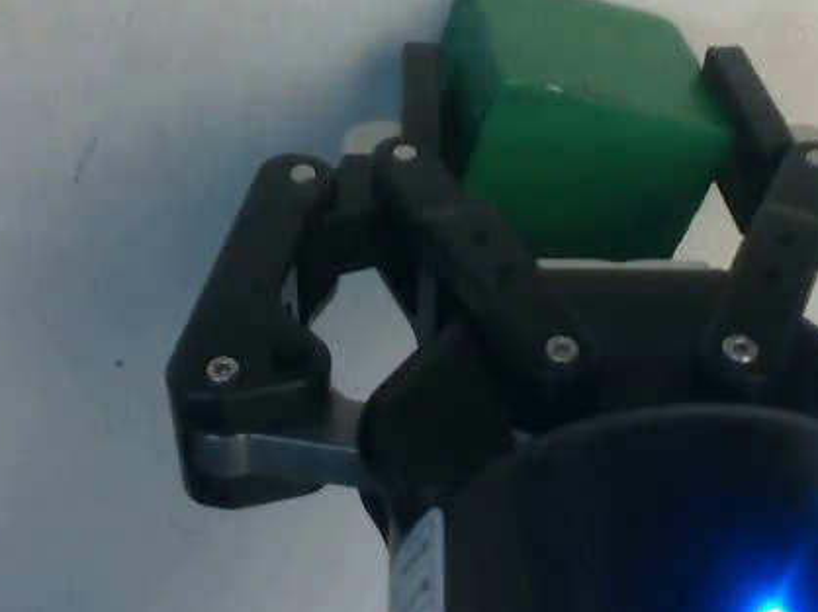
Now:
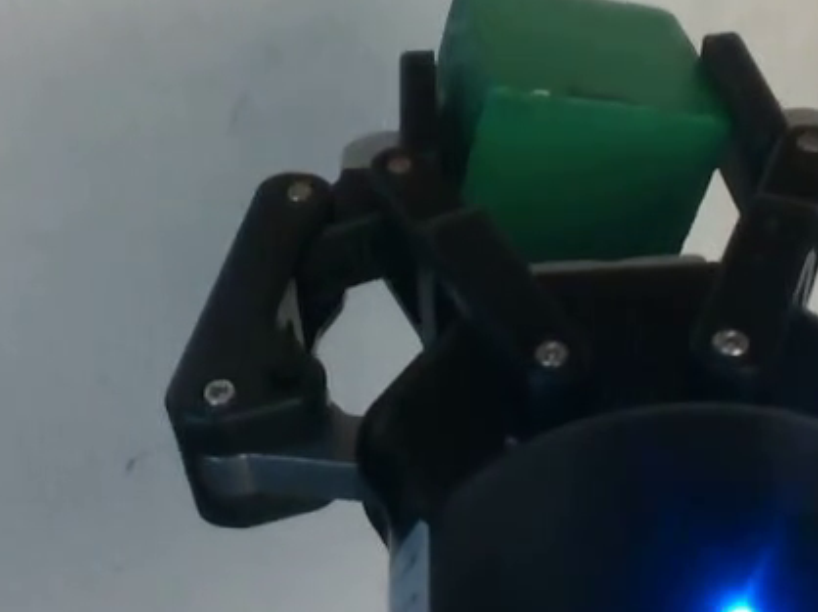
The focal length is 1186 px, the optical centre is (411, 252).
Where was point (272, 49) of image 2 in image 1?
[146, 76]
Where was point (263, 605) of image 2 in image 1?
out of view
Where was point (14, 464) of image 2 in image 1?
out of view
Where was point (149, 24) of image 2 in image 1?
out of view
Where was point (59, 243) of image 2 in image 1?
out of view
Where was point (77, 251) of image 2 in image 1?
out of view
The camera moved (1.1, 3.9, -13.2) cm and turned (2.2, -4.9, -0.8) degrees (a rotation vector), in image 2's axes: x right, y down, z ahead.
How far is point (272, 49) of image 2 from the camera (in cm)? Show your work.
In image 1: (146, 76)
Lens distortion: small
Without the rotation = (146, 76) rotated by (-2.2, 4.9, 0.8) degrees = (254, 122)
Shift in y = 122 - 49 = 73 px
Pixels from centre = 122 - 252 = -130 px
Depth = (focal length * move down - pixels from centre * move ahead) / shift = (1186 * 3.9 - (-130) * (-13.2)) / 73 = (4625.4 - 1716) / 73 = 2909.4 / 73 = 39.9 cm
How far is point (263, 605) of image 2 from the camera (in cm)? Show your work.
In image 1: out of view, so can't triangulate
Depth ~ 56.4 cm
